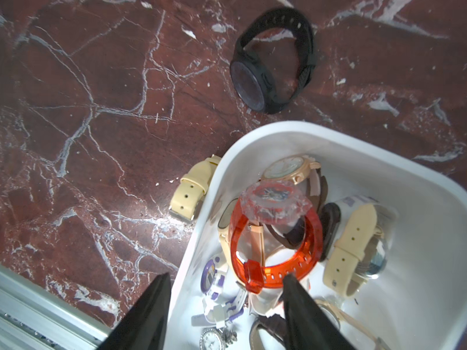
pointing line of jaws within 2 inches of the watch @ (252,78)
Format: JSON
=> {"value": false}
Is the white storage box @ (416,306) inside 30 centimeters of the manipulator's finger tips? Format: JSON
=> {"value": true}
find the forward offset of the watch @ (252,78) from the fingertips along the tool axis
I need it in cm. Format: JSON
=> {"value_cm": 9}
